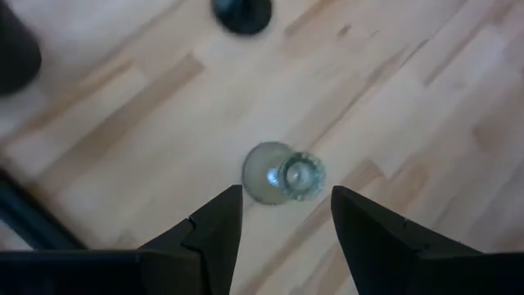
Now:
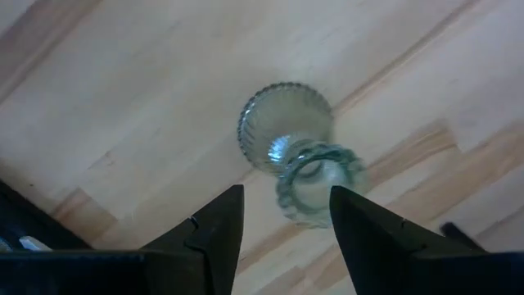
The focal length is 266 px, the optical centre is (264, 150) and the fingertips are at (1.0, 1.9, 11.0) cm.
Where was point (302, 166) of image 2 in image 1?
[287, 170]
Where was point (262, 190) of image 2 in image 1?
[262, 217]
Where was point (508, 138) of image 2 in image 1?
[412, 166]
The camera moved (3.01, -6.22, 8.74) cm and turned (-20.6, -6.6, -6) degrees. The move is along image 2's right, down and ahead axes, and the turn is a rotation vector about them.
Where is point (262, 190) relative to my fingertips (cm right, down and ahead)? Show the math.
In image 1: (262, 217)
Lens distortion: small
Corrected for the turn = (262, 217) rotated by (20.6, 6.6, 6) degrees = (291, 121)
Parallax in y = 121 − 190 = -69 px
Pixels from centre = 121 − 150 = -29 px
Depth = (focal length × move down − pixels from centre × move ahead) / parallax = (266 × (-6.22) − (-29) × 8.74) / (-69) = (-1654.52 − (-253.46)) / (-69) = -1401.06 / (-69) = 20.3 cm
Right of the camera = (x − centre x) × depth / focal length = (262 − 264) × 20.3 / 266 = -0.2 cm
Down from the camera = (y − centre y) × depth / focal length = (190 − 150) × 20.3 / 266 = 3.1 cm
From the fingertips = (right, down, depth) − fingertips = (-0.2, 3.1, 20.3) − (1.0, 1.9, 11.0) = (-1.2, 1.2, 9.3) cm
Between the fingers? no
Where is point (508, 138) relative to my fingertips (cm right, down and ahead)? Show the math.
In image 1: (412, 166)
Lens distortion: small
Corrected for the turn = (412, 166) rotated by (20.6, 6.6, 6) degrees = (464, 85)
Parallax in y = 85 − 138 = -53 px
Pixels from centre = 85 − 150 = -65 px
Depth = (focal length × move down − pixels from centre × move ahead) / parallax = (266 × (-6.22) − (-65) × 8.74) / (-53) = (-1654.52 − (-568.1)) / (-53) = -1086.42 / (-53) = 20.5 cm
Right of the camera ≈ 19.1 cm
Down from the camera ≈ -0.9 cm
From the fingertips = (right, down, depth) − fingertips = (19.1, -0.9, 20.5) − (1.0, 1.9, 11.0) = (18.1, -2.8, 9.5) cm
Between the fingers? no
